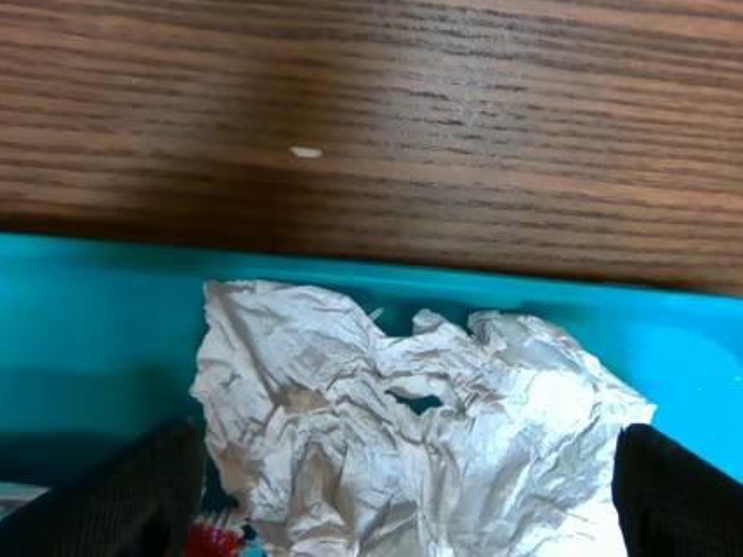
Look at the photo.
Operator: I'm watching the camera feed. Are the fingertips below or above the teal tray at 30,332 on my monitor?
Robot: Below.
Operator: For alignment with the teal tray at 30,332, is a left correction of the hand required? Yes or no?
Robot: yes
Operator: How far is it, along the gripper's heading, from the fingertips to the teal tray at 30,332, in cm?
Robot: Roughly 3.8cm.
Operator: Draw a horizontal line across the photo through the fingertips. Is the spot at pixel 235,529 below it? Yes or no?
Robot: Yes.
